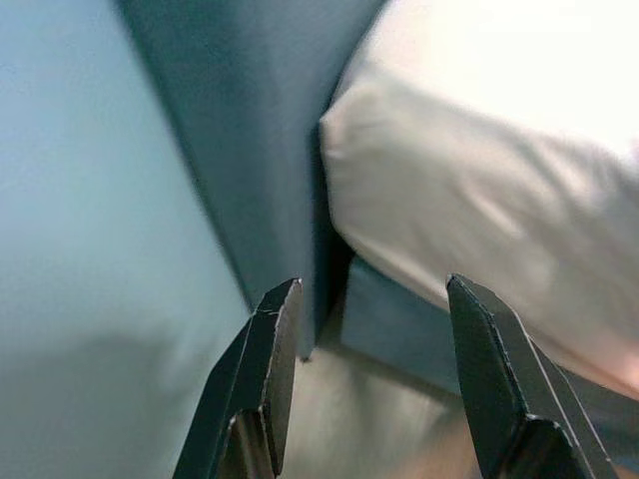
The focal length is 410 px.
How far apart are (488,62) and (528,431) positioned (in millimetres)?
257

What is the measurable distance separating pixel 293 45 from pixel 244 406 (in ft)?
0.681

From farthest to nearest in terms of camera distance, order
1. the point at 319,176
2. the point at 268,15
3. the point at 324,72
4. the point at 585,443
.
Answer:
the point at 319,176 → the point at 324,72 → the point at 268,15 → the point at 585,443

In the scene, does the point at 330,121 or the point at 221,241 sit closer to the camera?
the point at 330,121

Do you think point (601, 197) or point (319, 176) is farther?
point (319, 176)

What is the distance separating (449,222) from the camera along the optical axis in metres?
0.286

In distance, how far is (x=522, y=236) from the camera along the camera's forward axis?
0.868 ft

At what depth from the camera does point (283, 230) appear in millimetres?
341

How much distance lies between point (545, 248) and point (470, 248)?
4.8 cm

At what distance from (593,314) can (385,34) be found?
0.238m

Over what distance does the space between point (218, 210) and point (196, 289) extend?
94 millimetres

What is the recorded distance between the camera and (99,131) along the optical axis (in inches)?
9.01

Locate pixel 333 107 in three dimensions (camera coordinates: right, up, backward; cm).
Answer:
(0.7, 9.1, -28.4)

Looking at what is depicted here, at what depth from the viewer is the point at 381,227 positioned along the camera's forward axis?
32.4 cm

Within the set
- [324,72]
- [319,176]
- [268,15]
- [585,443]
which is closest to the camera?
[585,443]

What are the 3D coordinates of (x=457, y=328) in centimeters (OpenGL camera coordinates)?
(3.4, -2.3, -10.3)

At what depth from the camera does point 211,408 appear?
0.228 feet

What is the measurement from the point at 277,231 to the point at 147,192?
0.105 metres

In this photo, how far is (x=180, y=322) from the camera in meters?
0.398

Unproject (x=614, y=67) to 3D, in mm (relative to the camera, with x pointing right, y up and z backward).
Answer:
(197, 116, -275)

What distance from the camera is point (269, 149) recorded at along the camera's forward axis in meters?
0.269

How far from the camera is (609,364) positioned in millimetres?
295

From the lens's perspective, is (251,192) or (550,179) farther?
(251,192)
